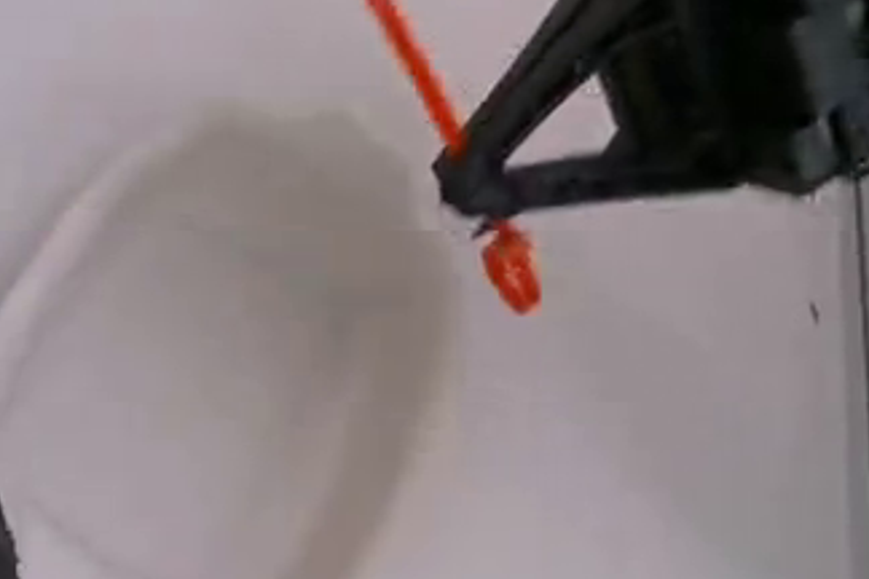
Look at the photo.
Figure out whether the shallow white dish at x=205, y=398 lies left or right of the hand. left
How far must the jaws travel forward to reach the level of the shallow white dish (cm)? approx. 22.5 cm
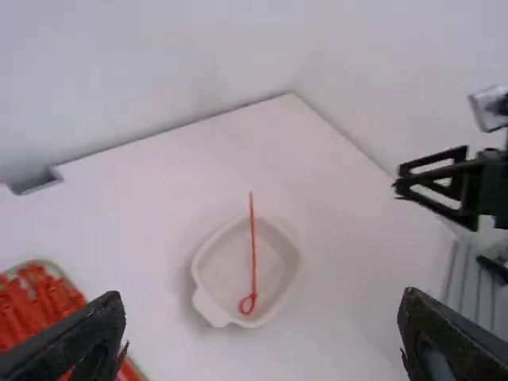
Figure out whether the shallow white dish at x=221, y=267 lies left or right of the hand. left
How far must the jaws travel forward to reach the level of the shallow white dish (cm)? approx. 32.3 cm
